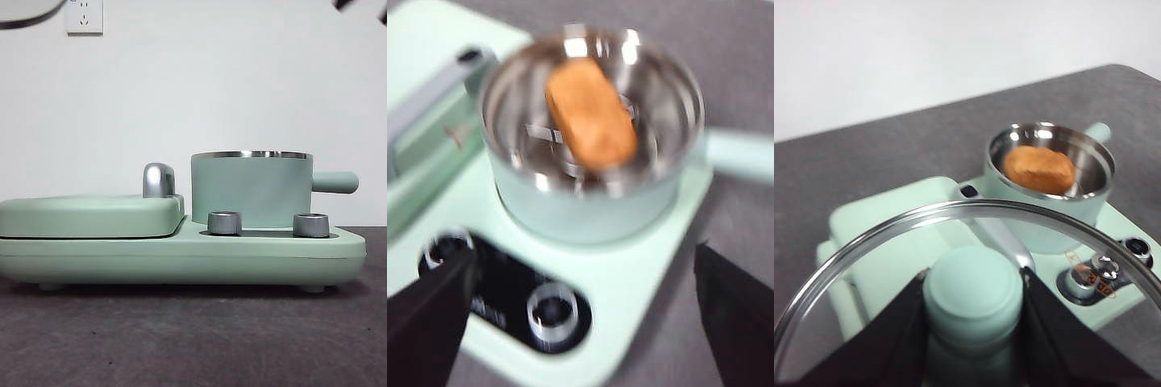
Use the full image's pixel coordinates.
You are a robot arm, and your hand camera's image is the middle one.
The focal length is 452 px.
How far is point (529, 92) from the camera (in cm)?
35.8
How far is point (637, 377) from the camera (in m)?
0.341
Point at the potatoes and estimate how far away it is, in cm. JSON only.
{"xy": [591, 112], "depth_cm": 32.0}
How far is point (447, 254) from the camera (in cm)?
31.6
